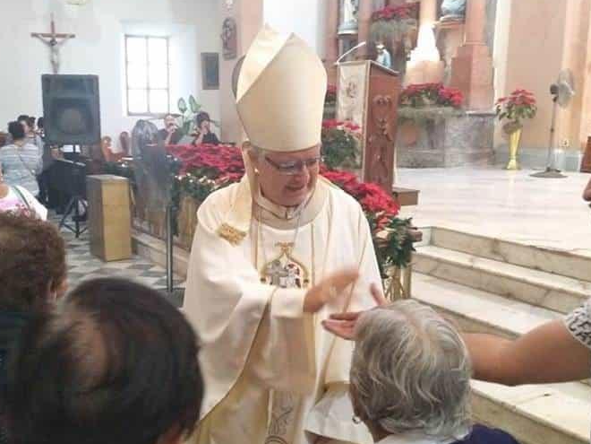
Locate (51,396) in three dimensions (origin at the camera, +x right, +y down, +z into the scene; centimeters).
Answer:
(-27, 19, 69)

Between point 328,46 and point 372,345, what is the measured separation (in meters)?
12.7

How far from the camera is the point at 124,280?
2.57 ft

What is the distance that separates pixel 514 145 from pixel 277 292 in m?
8.75

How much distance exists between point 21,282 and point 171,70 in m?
15.6

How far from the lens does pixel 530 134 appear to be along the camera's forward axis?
9877mm

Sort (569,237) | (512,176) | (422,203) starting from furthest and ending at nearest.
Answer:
(512,176) > (422,203) > (569,237)

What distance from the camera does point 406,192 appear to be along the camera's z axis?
6.11 metres

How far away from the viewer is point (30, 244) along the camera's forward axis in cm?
118

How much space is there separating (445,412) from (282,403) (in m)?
0.91

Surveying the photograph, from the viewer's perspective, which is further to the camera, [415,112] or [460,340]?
[415,112]

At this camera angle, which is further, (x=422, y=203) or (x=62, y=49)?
(x=62, y=49)

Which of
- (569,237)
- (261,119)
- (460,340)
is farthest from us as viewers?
(569,237)

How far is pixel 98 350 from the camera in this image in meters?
0.69

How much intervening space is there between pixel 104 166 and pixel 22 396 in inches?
317

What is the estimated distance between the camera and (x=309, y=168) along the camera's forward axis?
72.8 inches

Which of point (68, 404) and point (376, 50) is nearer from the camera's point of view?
point (68, 404)

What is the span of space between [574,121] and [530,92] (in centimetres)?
74

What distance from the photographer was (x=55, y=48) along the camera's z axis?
14.2 metres

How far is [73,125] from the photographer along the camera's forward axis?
26.0 feet

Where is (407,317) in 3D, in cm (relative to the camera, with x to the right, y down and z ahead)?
(19, 16, 111)

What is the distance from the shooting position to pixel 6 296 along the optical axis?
3.79ft

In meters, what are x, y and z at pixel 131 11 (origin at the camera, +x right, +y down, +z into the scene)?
(-3.99, -5.11, 15.14)
